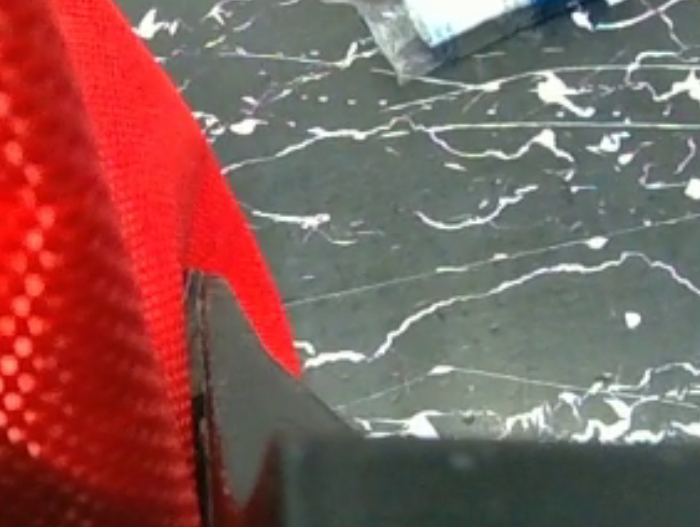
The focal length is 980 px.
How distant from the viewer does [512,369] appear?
326mm

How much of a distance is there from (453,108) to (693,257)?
0.300 feet

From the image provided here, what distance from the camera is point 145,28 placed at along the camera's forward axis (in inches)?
14.85

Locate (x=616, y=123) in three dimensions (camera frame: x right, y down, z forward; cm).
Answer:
(8.9, -4.8, 34.6)

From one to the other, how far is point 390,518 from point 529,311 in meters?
0.301

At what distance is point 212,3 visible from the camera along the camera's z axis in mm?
377

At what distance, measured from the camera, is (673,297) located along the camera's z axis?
0.327m

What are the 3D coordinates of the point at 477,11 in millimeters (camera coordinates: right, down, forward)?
(43, -86, 339)

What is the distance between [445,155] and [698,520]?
1.039 ft

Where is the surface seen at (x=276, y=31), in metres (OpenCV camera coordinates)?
(-0.028, -0.089, 0.370)

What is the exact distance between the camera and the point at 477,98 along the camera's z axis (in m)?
0.353

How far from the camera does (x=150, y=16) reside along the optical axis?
1.243 ft

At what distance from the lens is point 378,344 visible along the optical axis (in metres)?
0.332

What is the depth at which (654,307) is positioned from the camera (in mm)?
327

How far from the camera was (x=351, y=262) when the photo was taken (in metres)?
0.341
